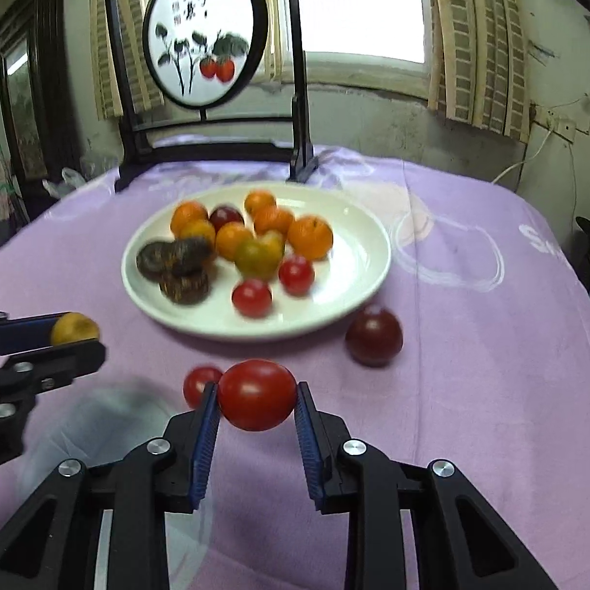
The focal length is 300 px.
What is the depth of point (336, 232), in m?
0.31
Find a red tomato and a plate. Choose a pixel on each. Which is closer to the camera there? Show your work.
Red tomato: pixel (256, 394), depth ≈ 10.5 cm
Plate: pixel (362, 256), depth ≈ 27.4 cm
Comparison: 10.5 < 27.4
Answer: red tomato
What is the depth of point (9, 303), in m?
0.29
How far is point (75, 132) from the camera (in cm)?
119.4
